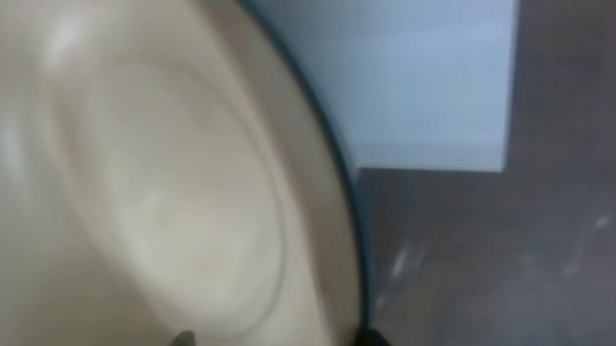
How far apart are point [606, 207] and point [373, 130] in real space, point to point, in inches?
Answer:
2.7
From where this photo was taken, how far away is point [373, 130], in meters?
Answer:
0.147
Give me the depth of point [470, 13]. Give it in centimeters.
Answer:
13.0
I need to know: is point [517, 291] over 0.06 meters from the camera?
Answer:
yes
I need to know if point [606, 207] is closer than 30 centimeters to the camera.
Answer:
yes
